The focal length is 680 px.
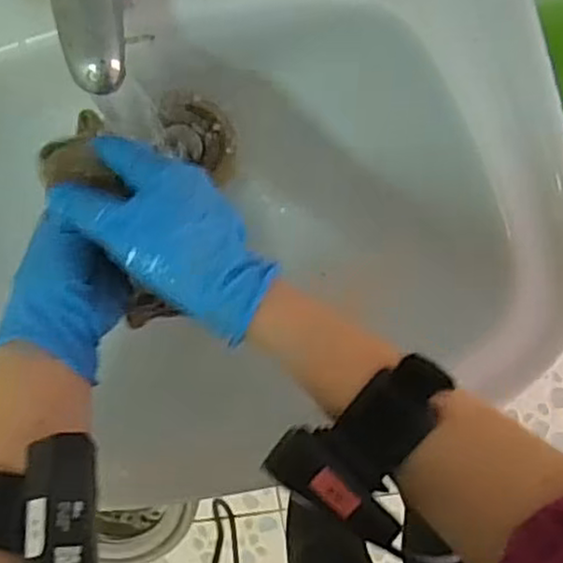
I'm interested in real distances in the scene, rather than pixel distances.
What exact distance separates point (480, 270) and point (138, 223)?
21.0 cm

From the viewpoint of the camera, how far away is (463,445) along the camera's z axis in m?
0.319

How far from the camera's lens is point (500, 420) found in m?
0.315

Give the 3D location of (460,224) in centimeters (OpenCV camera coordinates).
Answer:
(11.2, -3.6, 42.9)

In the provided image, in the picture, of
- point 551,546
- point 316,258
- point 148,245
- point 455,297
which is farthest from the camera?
point 316,258

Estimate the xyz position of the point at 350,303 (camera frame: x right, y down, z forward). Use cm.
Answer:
(4.9, 1.6, 49.2)

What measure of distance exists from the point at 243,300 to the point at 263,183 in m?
0.188

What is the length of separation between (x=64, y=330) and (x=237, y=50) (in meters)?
0.228

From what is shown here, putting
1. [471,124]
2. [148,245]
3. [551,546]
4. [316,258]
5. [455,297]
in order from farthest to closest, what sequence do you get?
[316,258]
[455,297]
[471,124]
[148,245]
[551,546]

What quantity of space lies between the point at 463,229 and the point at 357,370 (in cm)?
13.7

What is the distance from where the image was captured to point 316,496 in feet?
1.115

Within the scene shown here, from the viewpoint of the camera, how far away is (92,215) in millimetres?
358

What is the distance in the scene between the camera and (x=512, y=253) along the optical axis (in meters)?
0.406

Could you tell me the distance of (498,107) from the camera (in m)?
0.386

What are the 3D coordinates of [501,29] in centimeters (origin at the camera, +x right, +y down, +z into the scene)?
(12.1, -13.9, 37.4)

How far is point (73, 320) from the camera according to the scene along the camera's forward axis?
1.253 feet

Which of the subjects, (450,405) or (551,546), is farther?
(450,405)

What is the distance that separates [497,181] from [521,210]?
22mm

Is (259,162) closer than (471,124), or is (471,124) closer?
(471,124)

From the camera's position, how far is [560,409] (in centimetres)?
120.8

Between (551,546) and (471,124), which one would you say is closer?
(551,546)

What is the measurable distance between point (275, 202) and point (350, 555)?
437 mm

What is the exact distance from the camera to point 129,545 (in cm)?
95.7
